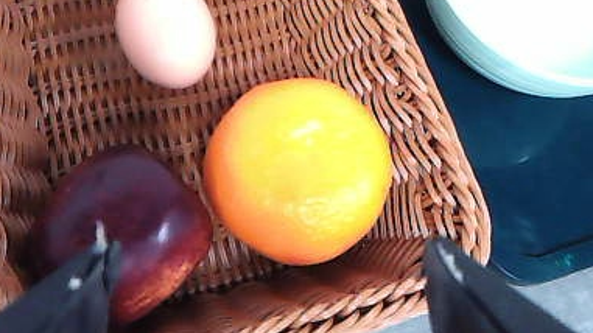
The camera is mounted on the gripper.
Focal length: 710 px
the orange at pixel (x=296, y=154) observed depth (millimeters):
274
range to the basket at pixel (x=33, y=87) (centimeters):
32.7
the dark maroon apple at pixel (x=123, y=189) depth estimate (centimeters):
25.7
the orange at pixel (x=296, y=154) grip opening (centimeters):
7.4
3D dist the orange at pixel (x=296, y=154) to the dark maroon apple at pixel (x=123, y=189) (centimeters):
6.6
